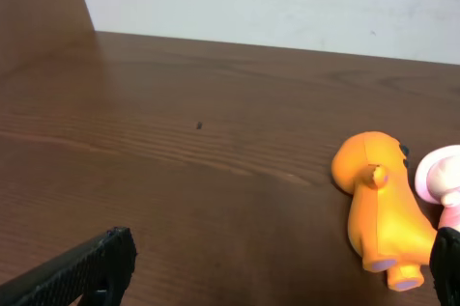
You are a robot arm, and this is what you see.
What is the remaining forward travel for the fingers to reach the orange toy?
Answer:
About 9.8 centimetres
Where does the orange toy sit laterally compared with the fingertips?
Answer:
Right: 8.2 centimetres
